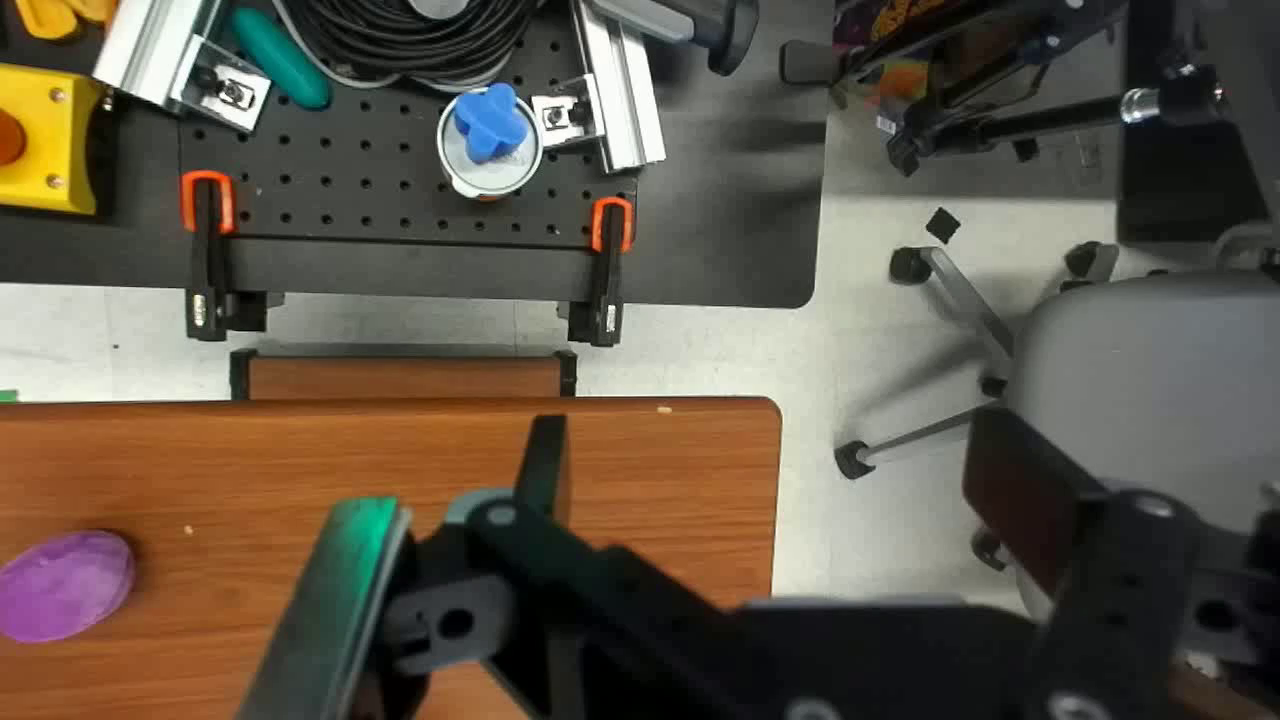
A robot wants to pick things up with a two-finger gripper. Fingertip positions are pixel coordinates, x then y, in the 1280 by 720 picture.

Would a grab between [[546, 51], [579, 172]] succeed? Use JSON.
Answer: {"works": false, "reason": "misses"}

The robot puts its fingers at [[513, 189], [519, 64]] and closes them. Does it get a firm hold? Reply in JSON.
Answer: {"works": true}

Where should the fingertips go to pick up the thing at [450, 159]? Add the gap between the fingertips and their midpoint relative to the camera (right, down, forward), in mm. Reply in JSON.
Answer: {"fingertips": [[502, 57], [540, 178]], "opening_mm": 76, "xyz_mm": [-76, -155, 464]}

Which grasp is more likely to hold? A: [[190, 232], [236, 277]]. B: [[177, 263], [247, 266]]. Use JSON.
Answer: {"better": "B", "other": "slips"}

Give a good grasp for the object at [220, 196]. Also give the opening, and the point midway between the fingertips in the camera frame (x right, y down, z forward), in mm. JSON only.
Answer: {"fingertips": [[181, 253], [245, 257]], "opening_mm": 38, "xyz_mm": [-280, -70, 479]}

